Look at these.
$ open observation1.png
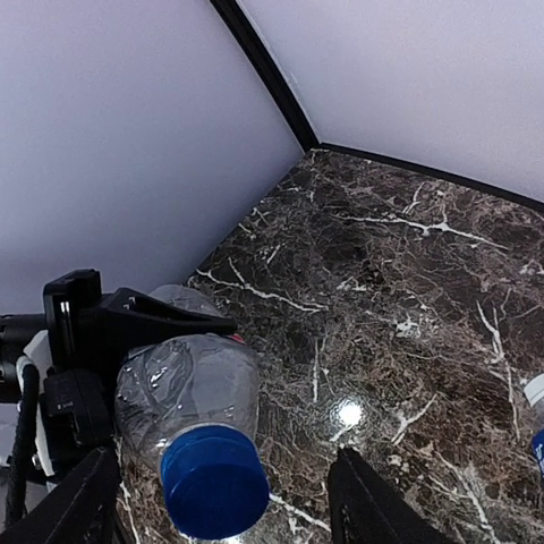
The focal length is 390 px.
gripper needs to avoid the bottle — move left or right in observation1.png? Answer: right
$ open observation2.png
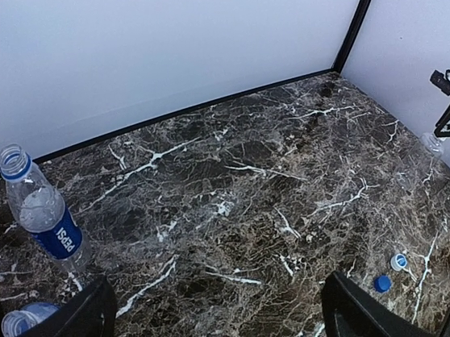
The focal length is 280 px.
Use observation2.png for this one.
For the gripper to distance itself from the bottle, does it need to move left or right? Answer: right
